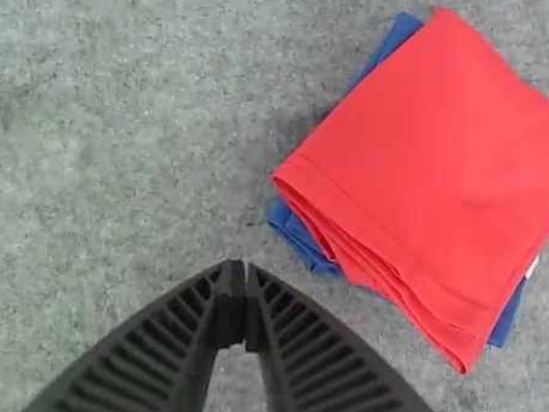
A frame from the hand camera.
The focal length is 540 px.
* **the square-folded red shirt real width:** 0.143 metres
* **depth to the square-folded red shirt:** 0.313 metres
